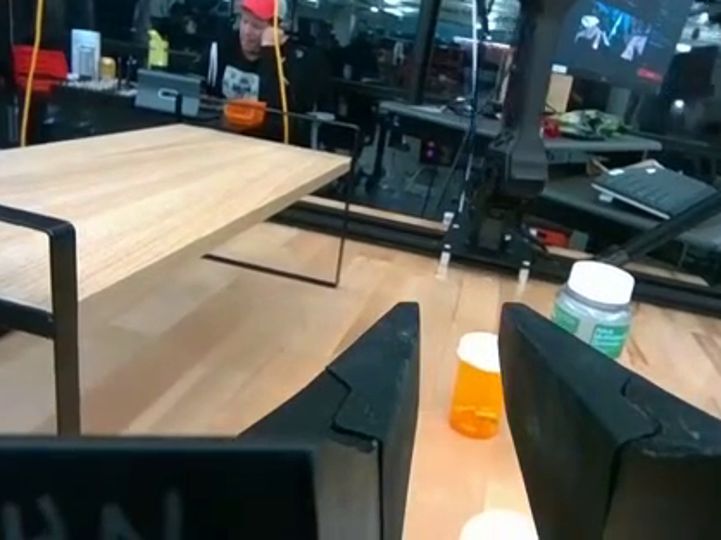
<question>A bar sliding in from the left side of the image would reach which one last, the orange bottle at (480, 395) or the white cap at (599, 282)?</question>
<answer>The white cap</answer>
<question>To tow the white cap at (599, 282) farther from the orange bottle at (480, 395), which way should the robot drag it, left or right?</question>
<answer>Right</answer>
